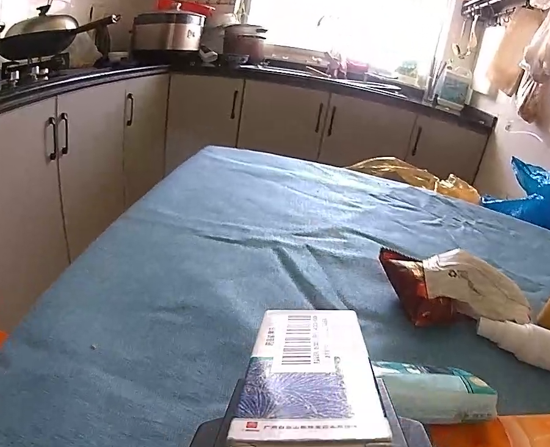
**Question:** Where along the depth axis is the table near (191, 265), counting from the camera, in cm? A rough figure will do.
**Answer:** It's roughly 28 centimetres from the lens.

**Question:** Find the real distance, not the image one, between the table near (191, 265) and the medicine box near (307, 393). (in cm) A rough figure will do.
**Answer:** About 21 centimetres, straight-line.

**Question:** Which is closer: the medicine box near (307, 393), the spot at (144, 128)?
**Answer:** The medicine box near (307, 393).

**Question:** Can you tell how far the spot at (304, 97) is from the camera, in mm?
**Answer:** The camera is 1543 millimetres from the spot at (304, 97).

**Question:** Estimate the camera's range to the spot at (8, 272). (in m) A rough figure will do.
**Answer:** 0.85 metres or so.

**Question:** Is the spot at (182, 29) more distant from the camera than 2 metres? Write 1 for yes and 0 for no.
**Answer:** 0

